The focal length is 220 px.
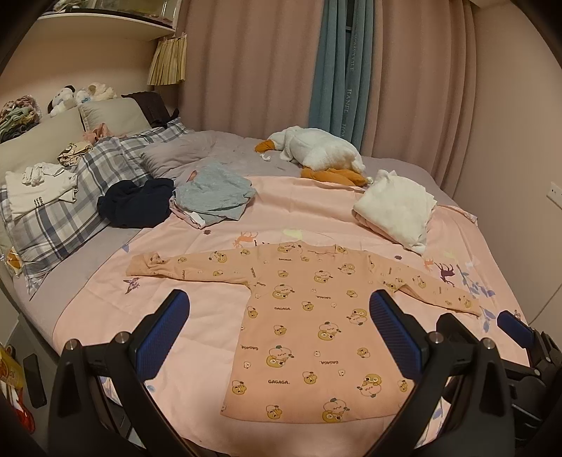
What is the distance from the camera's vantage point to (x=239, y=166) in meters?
0.996

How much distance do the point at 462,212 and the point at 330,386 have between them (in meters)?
0.983

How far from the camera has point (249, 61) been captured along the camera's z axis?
113.4 centimetres

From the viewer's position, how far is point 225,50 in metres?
1.081

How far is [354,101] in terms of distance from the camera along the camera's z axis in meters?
1.168

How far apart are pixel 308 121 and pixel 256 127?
0.367m

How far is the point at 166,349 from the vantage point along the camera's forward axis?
0.263ft

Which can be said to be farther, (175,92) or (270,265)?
(175,92)

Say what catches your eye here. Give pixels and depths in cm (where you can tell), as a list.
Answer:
- beige padded headboard [42, 137]
- yellowish fringed cloth [167, 61]: 100.5 cm
- narrow teal curtain [342, 66]: 105.6 cm
- small peach shirt [316, 327]: 39.5 cm
- curved white shelf [105, 26]
- grey sheet [218, 140]: 127.5 cm

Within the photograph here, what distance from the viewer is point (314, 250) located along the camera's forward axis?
604mm

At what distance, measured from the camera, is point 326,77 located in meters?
1.117

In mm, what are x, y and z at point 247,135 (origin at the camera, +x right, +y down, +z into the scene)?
(-243, -679, 1434)

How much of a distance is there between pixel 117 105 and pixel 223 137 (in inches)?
29.67

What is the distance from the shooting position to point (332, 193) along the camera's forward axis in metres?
0.782

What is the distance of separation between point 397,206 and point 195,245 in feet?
2.132

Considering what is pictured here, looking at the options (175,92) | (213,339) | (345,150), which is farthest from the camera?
(175,92)

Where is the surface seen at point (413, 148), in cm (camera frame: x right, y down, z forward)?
(95.3, -59.2, 126.6)

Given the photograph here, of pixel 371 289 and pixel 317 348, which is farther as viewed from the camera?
pixel 371 289
